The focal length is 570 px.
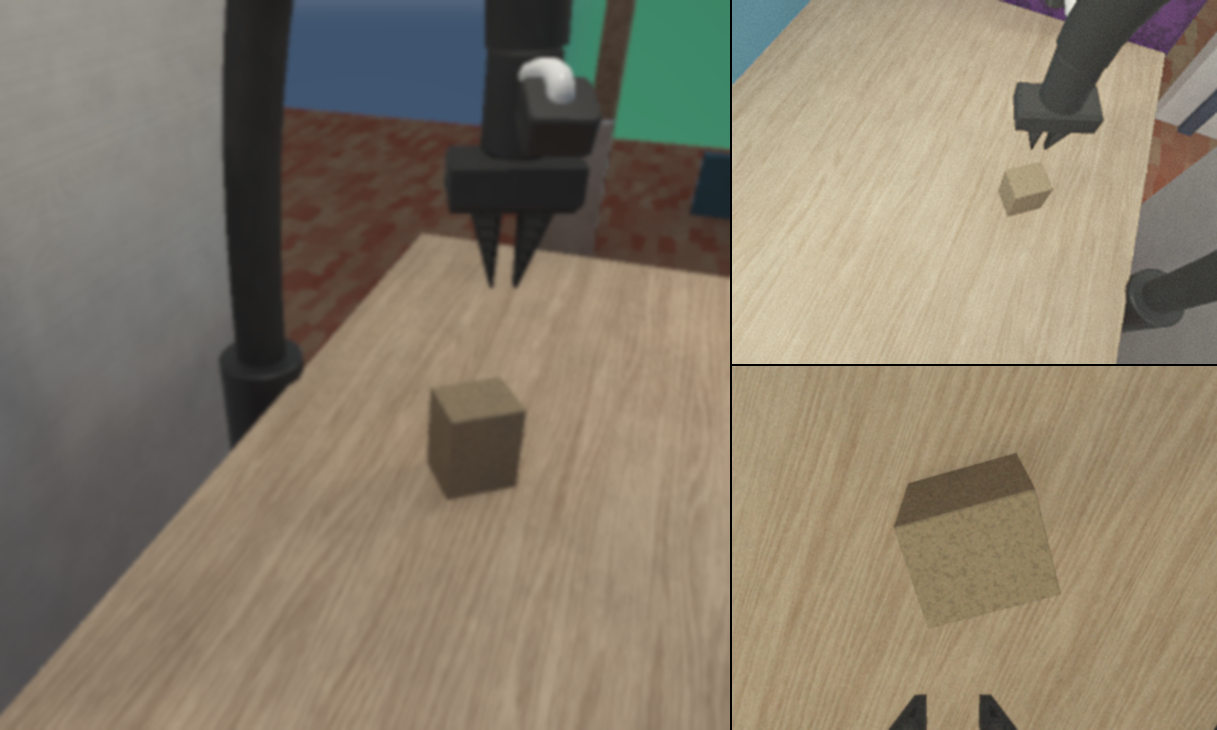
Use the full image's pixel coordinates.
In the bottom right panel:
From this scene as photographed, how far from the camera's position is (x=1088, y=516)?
0.335 m

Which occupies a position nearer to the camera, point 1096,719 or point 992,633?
point 992,633

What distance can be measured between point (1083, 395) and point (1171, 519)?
3.58 inches

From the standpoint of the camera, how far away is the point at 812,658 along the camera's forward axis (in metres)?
0.363

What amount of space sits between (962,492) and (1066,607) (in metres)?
0.123

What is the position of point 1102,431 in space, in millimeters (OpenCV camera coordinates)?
(71, -65, 318)

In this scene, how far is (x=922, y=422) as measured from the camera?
31.3 cm

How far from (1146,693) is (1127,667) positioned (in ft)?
0.082

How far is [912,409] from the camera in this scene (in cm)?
31.1

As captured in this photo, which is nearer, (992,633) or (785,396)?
(785,396)

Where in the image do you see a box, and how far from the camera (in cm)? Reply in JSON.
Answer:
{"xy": [975, 541], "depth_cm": 25.1}

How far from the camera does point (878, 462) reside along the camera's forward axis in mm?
320

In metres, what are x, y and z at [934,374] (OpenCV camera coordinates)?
(-0.021, -0.093, 0.305)

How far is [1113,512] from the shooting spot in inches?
13.19

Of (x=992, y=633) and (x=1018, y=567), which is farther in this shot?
(x=992, y=633)

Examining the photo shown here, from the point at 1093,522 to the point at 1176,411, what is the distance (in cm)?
7.6

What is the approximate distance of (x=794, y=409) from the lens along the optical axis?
0.309 metres

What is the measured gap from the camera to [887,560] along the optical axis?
341 millimetres
